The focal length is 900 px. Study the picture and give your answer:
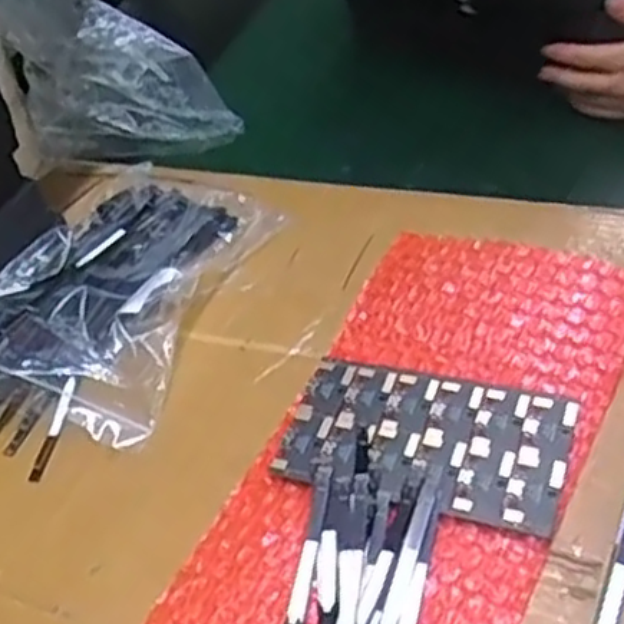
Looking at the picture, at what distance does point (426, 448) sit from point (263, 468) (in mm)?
81

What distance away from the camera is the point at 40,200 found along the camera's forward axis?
0.595 m

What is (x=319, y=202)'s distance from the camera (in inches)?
23.71

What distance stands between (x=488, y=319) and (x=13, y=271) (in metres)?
0.289

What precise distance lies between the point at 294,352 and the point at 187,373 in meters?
0.061

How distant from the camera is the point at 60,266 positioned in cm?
57.0

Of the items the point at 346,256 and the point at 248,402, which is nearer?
the point at 248,402

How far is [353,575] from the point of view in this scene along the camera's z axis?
39.5 centimetres

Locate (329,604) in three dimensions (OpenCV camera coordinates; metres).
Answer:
(0.007, 0.124, 0.389)

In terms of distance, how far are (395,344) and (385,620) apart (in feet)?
0.519

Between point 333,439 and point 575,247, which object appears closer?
point 333,439

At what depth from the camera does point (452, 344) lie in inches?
19.06

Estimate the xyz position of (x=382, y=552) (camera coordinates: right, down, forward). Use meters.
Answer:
(0.031, 0.105, 0.401)

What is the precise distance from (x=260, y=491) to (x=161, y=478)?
0.053 metres

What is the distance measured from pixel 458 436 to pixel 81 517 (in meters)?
0.189

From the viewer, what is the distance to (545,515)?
405mm

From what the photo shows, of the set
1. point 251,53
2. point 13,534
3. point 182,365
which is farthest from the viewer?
point 251,53

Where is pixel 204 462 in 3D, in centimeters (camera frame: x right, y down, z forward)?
(-5.4, 7.6, 45.6)

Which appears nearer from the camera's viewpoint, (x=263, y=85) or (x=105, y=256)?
(x=105, y=256)

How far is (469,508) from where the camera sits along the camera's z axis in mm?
412

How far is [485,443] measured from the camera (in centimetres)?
43.5

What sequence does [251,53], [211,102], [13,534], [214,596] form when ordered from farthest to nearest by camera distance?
[251,53]
[211,102]
[13,534]
[214,596]

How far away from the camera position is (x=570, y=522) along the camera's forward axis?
1.320 feet
